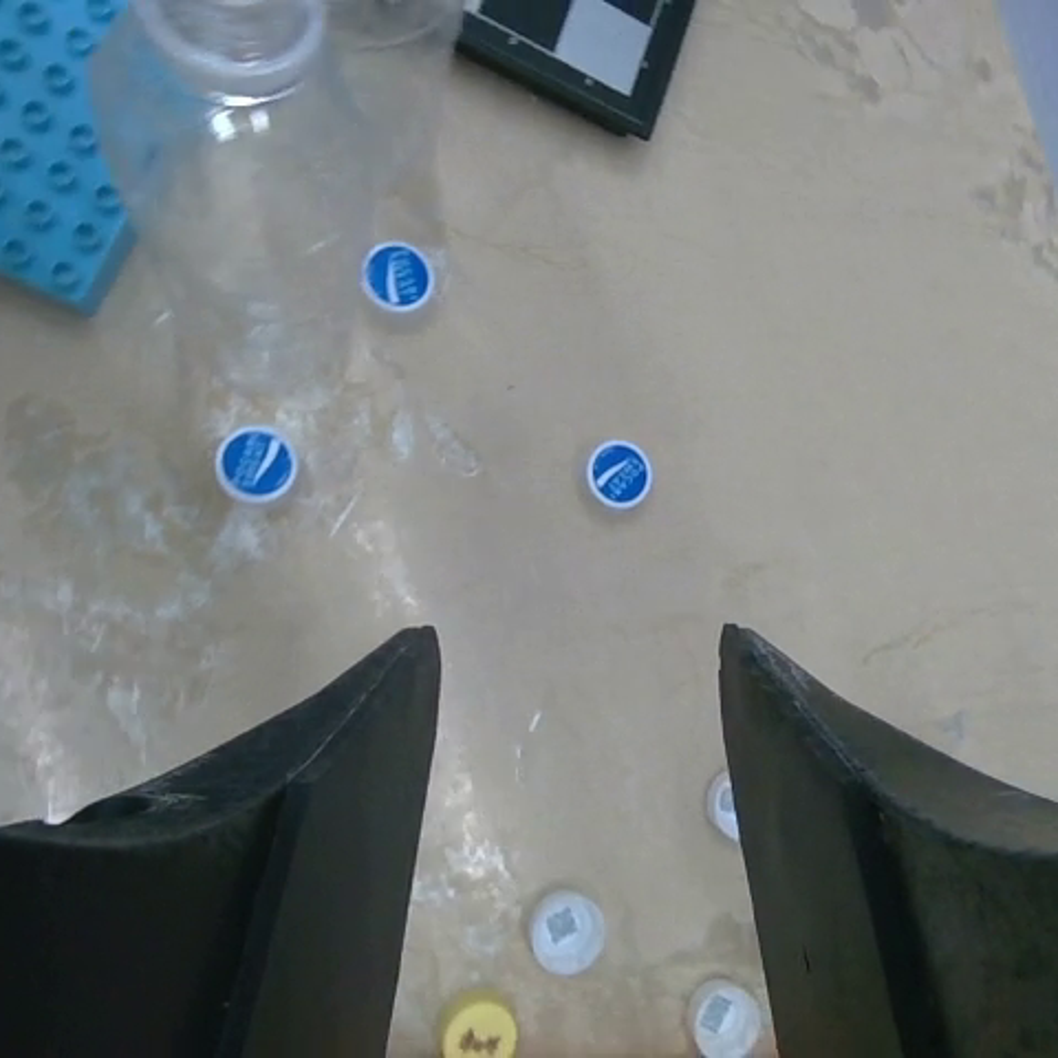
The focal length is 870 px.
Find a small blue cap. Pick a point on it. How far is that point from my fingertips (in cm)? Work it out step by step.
Where the fingertips would meet: at (577, 646), depth ≈ 14.9 cm
Small blue cap: at (620, 468), depth ≈ 37.5 cm
Forward = object depth − fingertip depth = 37.5 − 14.9 = 22.6 cm
Right of the fingertips ≈ 1.6 cm
Down from the fingertips ≈ -5.0 cm
Total distance = √(forward² + right² + down²) = √(22.6² + 1.6² + (-5.0)²) = 23.2 cm
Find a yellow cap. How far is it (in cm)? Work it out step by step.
Location: (477, 1026)
Edges: (441, 1023), (514, 1023)
Apparent span = 514 − 441 = 73 px
Real span ≈ 2.8 cm
Distance from the camera = focal length × real span ÷ apparent span = 870 × 2.8 ÷ 73 = 33.4 cm
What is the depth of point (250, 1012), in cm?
7.0
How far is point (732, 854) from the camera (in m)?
0.383
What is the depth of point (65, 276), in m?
0.298
